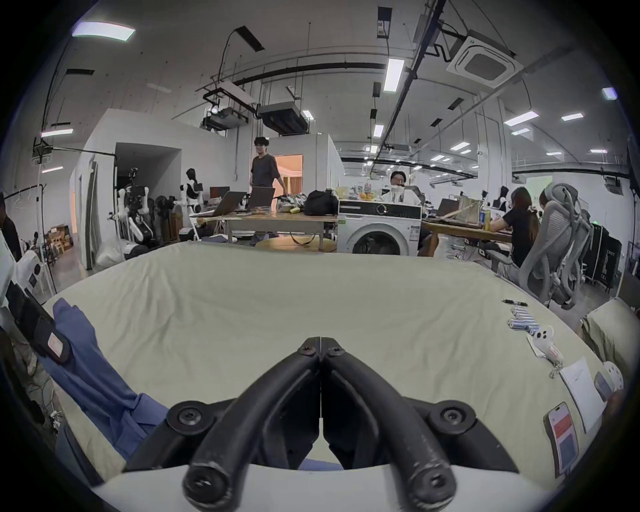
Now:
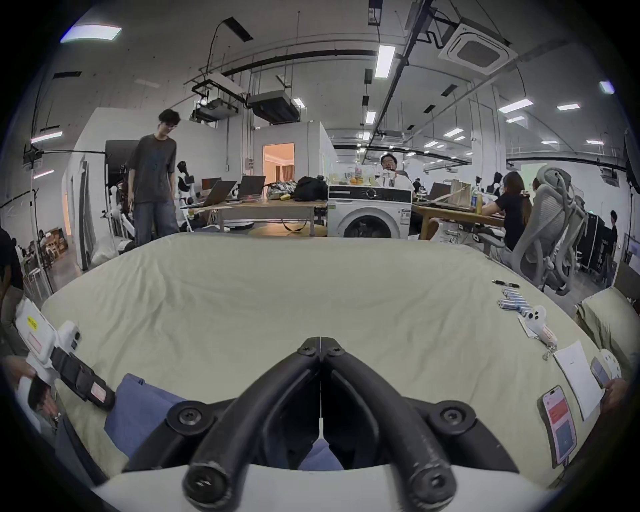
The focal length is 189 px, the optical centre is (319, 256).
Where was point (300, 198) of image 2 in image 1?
[310, 212]
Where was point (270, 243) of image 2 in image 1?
[278, 256]
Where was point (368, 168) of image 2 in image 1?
[376, 183]
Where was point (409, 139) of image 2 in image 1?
[416, 153]
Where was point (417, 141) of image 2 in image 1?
[424, 155]
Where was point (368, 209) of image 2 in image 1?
[377, 225]
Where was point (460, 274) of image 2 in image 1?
[471, 294]
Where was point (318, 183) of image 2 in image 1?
[328, 198]
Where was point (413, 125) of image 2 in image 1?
[420, 139]
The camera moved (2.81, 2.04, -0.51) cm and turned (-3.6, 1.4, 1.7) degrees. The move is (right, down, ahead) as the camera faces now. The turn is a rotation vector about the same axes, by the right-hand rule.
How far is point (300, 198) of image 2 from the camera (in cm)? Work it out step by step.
Match in image 1: (310, 212)
Lens distortion: small
Corrected for the turn = (310, 212) rotated by (3.6, -1.4, -1.7) degrees = (304, 200)
Shift in x = 304 - 300 = 4 px, too small to triangulate
Depth by eye ≈ 120.3 cm
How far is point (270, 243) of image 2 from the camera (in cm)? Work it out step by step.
Match in image 1: (278, 256)
Lens distortion: small
Corrected for the turn = (278, 256) rotated by (3.6, -1.4, -1.7) degrees = (273, 245)
Shift in x = 273 - 270 = 3 px, too small to triangulate
Depth by eye ≈ 88.4 cm
